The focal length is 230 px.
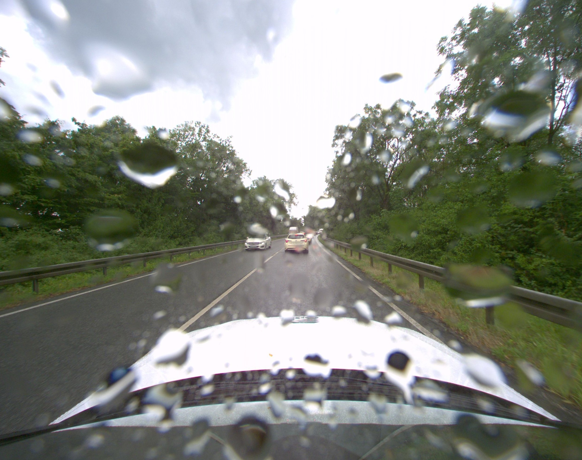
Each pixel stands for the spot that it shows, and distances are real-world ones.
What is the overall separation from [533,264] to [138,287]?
10066mm

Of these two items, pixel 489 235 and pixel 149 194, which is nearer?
pixel 489 235

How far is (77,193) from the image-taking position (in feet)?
38.4

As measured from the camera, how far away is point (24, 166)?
809 centimetres

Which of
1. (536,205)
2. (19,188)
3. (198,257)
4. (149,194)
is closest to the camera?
(536,205)

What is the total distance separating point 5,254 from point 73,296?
11.2 ft

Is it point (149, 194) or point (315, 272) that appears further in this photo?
point (149, 194)

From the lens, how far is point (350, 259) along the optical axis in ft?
37.6

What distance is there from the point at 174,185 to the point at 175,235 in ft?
12.8

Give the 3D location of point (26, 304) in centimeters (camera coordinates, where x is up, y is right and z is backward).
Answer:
(-165, -594, -525)

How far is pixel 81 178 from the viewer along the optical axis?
1125cm

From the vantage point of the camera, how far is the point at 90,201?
1167 centimetres

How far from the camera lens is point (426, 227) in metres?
8.07

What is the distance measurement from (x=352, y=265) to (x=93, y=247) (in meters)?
11.5

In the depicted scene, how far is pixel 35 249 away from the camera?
8.37 m

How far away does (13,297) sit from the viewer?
18.1 feet

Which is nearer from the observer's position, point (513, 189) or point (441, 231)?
point (513, 189)

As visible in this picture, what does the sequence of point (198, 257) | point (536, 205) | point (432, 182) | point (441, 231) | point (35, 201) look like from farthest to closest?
1. point (432, 182)
2. point (198, 257)
3. point (35, 201)
4. point (441, 231)
5. point (536, 205)

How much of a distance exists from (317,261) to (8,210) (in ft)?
38.7

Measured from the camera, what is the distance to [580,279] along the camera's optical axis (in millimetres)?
4437

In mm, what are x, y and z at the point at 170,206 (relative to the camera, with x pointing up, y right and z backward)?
(1837, -9624, -18458)

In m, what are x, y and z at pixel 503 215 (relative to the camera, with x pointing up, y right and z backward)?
(0.42, 6.34, -6.60)

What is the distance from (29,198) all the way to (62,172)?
130 inches
